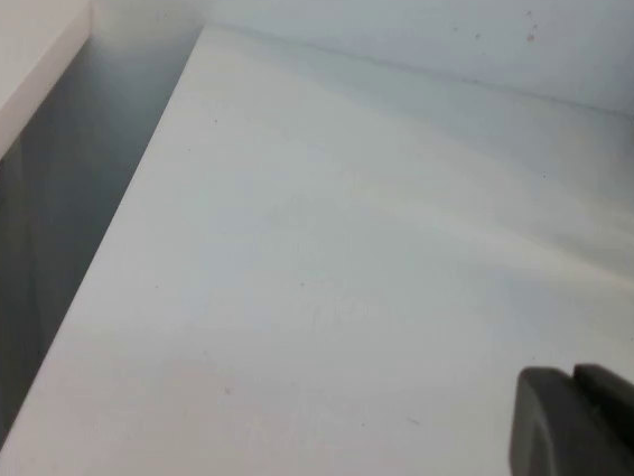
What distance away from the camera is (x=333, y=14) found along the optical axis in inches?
22.54

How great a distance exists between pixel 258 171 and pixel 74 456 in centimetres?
22.0

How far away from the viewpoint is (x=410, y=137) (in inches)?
19.99

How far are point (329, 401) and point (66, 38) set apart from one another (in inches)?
14.89

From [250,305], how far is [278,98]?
0.223 metres

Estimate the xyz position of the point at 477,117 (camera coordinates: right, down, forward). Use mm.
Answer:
(132, -99, 561)

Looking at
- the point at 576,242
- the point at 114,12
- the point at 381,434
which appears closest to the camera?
the point at 381,434

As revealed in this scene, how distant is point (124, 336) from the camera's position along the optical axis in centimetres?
30.2

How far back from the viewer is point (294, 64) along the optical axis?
1.835 feet

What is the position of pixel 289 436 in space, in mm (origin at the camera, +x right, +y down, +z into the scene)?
(-11, 83, 282)

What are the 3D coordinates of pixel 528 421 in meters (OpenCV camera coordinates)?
(0.033, 0.028, 0.106)

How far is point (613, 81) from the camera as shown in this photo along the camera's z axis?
59.9 centimetres

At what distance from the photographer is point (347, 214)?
414 mm

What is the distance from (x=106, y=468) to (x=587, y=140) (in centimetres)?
46.7

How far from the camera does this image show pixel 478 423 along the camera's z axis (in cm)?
31.0

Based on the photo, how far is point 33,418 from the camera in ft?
0.856

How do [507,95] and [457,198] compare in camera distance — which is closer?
[457,198]

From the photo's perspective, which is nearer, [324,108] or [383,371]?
[383,371]

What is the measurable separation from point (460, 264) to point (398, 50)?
260 millimetres

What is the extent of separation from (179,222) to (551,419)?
0.300 metres

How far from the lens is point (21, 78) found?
17.82 inches

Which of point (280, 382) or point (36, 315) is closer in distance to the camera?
point (280, 382)

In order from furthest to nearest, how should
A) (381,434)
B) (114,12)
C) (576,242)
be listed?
(114,12) → (576,242) → (381,434)
